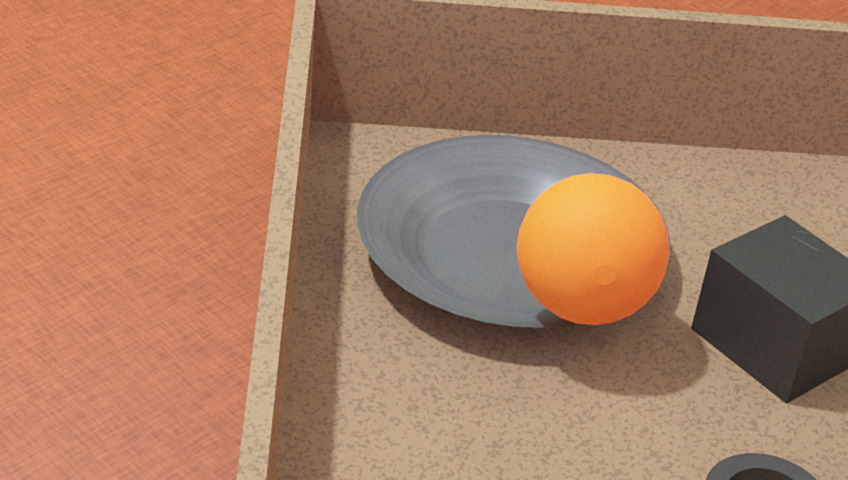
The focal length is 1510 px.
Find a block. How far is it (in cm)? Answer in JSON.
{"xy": [777, 307], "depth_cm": 60.8}
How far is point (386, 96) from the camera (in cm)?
75.0
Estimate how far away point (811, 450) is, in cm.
60.2
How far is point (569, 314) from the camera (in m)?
0.601
